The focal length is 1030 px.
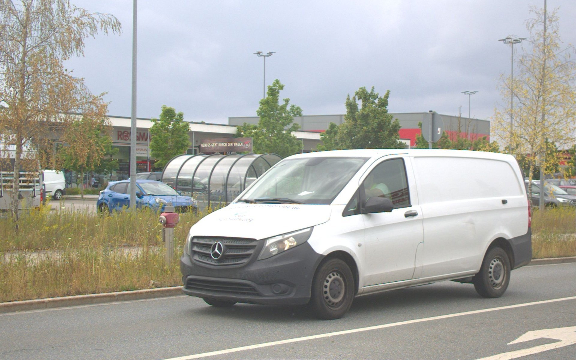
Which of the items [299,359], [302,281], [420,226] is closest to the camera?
[299,359]

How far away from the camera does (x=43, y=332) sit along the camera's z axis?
9.92 metres

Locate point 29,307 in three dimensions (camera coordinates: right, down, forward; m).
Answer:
(-2.85, 1.45, 11.43)

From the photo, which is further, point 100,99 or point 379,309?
point 100,99

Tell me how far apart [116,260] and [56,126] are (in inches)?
320

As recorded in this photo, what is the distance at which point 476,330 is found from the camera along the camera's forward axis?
10.2 metres

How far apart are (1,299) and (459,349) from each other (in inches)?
212

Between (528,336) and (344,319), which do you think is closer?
(528,336)

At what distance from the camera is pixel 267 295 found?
11102mm

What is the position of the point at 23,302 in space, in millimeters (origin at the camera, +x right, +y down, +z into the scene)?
(-2921, 1394, 11430)

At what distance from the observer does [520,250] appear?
525 inches

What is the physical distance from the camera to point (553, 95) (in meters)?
32.9

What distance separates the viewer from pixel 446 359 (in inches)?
333

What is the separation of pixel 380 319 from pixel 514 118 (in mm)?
23704

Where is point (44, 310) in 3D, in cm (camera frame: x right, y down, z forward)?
(-270, 149, 1149)

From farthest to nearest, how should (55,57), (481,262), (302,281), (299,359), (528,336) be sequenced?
(55,57), (481,262), (302,281), (528,336), (299,359)

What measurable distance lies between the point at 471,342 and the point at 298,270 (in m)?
2.25

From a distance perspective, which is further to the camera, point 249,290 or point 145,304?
point 145,304

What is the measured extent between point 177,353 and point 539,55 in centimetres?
2660

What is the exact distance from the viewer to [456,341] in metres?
9.37

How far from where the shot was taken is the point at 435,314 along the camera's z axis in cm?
1130

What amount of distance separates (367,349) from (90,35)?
45.3 feet

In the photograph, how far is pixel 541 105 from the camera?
33.8 m
